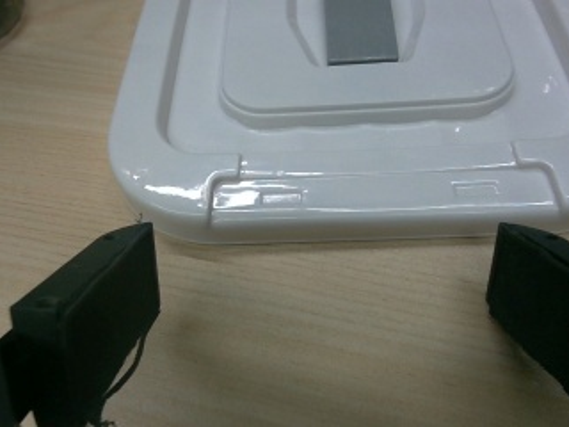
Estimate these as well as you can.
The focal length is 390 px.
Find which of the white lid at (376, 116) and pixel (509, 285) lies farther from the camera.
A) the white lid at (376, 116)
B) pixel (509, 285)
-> A
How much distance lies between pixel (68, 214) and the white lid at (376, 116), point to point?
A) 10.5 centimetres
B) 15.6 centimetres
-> A
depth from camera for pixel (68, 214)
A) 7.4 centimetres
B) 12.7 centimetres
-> B
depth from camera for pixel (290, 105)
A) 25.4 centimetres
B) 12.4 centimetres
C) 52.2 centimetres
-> B
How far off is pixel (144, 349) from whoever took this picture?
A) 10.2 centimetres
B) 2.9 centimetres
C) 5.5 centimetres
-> A
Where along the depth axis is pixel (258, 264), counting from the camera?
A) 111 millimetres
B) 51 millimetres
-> A
